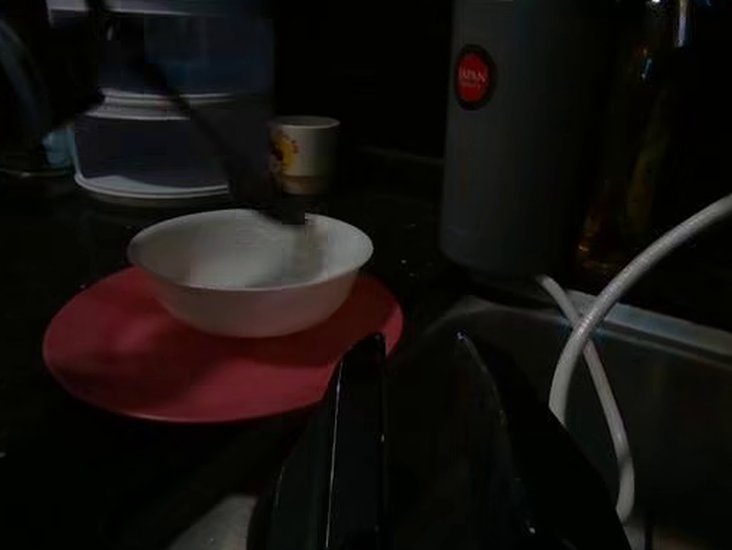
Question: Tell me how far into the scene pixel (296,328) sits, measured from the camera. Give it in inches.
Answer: It's roughly 13.7 inches from the lens.

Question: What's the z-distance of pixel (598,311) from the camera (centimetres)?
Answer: It's about 36.0 centimetres away.

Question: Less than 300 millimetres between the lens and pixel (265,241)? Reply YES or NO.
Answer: NO

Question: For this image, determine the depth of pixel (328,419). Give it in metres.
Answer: Roughly 0.082 metres from the viewpoint.

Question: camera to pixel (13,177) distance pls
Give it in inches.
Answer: Approximately 26.6 inches.

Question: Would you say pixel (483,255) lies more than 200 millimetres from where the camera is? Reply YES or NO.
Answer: YES

